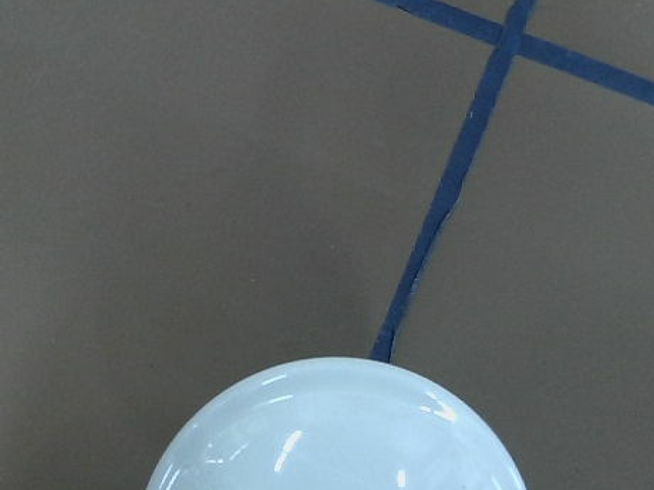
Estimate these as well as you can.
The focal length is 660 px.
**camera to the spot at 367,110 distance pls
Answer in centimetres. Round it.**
28

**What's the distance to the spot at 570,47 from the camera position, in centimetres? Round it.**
29

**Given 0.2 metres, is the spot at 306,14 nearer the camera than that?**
No

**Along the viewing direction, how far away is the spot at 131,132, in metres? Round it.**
0.28

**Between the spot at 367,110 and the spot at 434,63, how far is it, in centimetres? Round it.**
3

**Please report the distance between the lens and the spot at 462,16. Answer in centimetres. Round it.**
29

